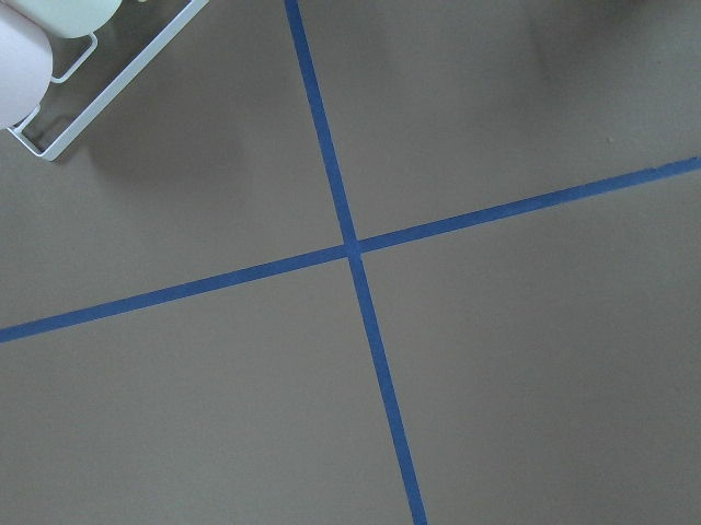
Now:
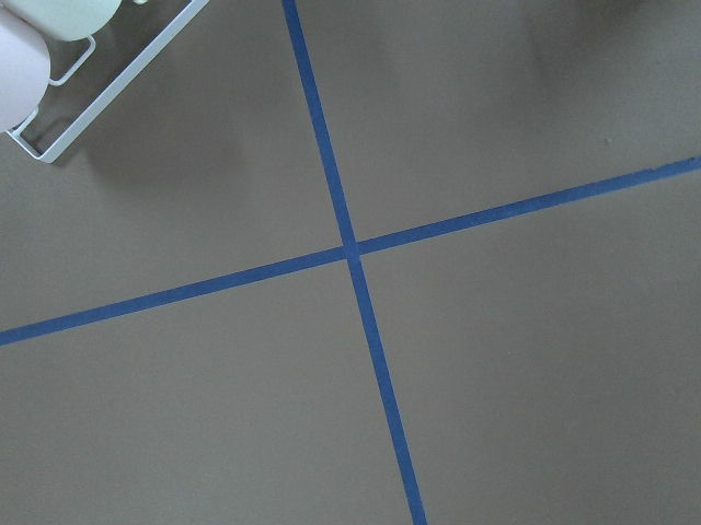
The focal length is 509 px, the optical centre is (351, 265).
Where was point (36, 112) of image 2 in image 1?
[38, 110]
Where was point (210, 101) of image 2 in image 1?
[212, 99]
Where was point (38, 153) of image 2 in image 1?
[40, 151]
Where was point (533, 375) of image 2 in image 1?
[534, 374]
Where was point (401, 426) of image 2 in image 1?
[401, 424]
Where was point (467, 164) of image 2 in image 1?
[468, 163]
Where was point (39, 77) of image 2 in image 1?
[42, 74]
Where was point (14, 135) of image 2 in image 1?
[16, 132]
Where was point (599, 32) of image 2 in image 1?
[601, 31]
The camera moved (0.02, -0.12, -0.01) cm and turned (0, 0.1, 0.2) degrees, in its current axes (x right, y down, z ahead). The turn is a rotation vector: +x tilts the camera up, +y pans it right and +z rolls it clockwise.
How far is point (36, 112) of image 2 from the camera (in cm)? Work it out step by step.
In image 1: (38, 110)
Lens distortion: small
With the camera's turn undone = (38, 110) rotated by (0, -0.1, -0.2) degrees = (36, 111)
Shift in y = 111 - 112 = -1 px, too small to triangulate
Depth ≈ 39.0 cm
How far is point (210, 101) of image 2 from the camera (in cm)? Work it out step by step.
In image 1: (212, 99)
Lens distortion: small
With the camera's turn undone = (212, 99) rotated by (0, -0.1, -0.2) degrees = (210, 99)
Shift in y = 99 - 101 = -2 px, too small to triangulate
Depth ≈ 39.4 cm
